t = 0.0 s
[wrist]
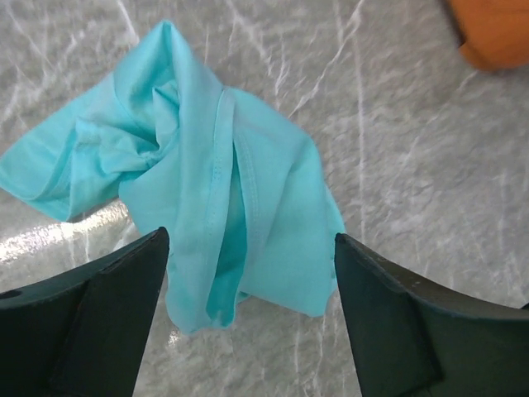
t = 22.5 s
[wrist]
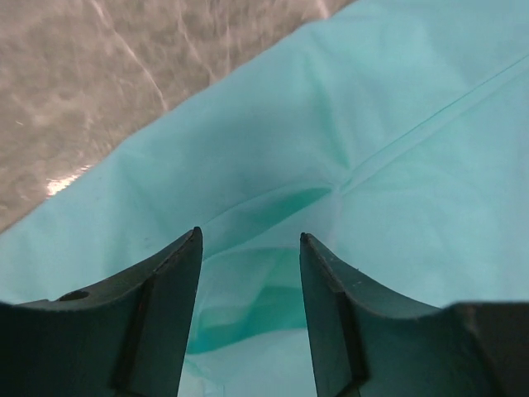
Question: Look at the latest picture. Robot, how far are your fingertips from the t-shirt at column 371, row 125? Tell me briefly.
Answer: 133mm in a straight line.

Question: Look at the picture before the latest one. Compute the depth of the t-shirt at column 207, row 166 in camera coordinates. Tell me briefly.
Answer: The t-shirt at column 207, row 166 sits about 224mm away.

